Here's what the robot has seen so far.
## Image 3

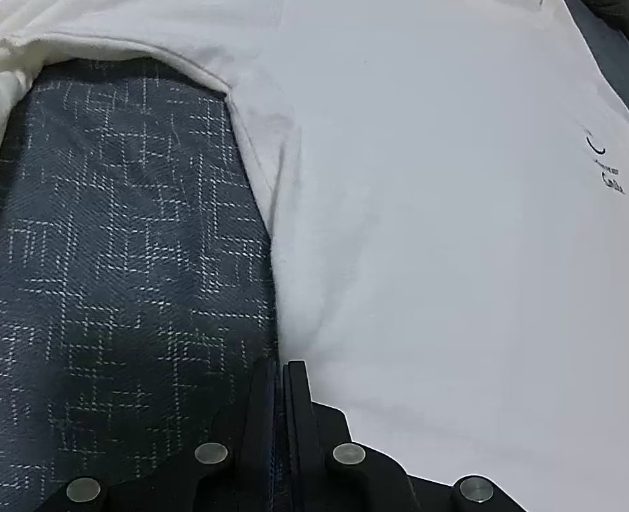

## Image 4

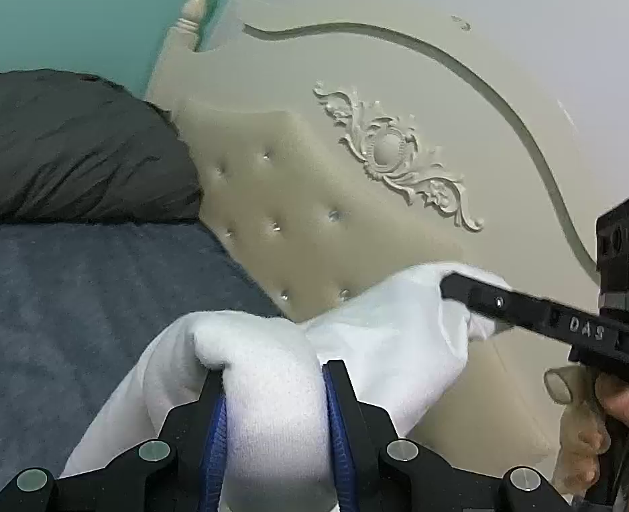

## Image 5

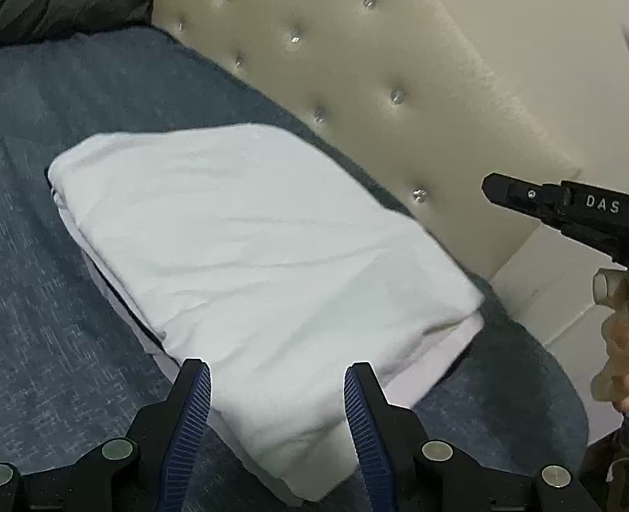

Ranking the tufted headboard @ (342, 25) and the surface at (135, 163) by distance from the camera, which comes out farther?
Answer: The tufted headboard @ (342, 25).
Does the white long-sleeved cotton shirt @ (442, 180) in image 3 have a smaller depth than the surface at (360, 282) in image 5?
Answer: Yes.
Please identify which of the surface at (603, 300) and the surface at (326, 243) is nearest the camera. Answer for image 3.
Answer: The surface at (326, 243).
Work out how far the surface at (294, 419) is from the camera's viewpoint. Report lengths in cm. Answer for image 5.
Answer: 19.6 centimeters.
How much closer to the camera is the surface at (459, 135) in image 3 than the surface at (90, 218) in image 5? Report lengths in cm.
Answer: 8.7 centimeters.
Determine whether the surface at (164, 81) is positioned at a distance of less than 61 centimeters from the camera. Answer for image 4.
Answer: No.
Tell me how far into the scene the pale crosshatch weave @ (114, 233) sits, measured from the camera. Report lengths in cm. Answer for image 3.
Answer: 12.8 centimeters.
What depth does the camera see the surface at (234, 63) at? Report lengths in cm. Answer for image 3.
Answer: 16.5 centimeters.
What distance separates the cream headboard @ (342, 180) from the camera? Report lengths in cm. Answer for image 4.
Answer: 69.6 centimeters.
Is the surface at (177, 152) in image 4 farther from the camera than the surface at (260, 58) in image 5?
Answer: Yes.
